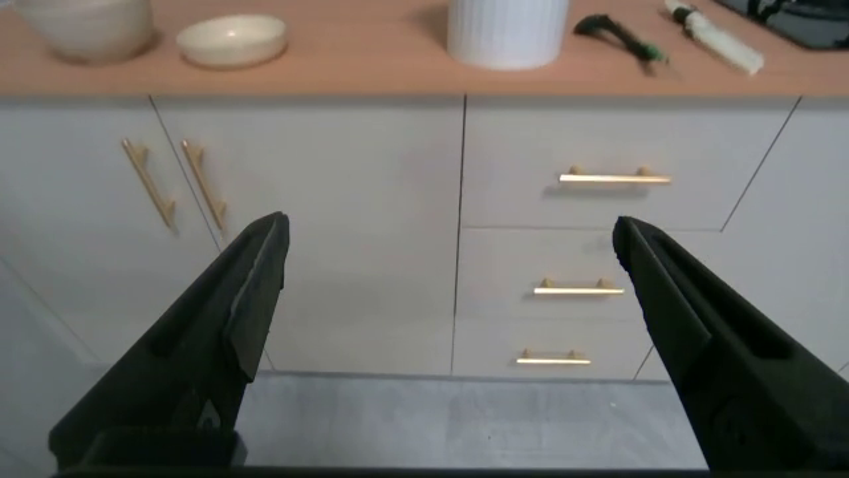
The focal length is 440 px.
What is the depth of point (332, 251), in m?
0.67
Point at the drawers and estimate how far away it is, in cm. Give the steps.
Pixel: (597, 146)
Opposite edges: (464, 164), (759, 164)
Size in the image = 759 − 464 = 295 px
Real size ≈ 37.5 cm
Distance = focal length × real size / size in the image = 440 × 37.5 / 295 = 55.9 cm
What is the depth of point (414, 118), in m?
0.51
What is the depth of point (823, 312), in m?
0.75
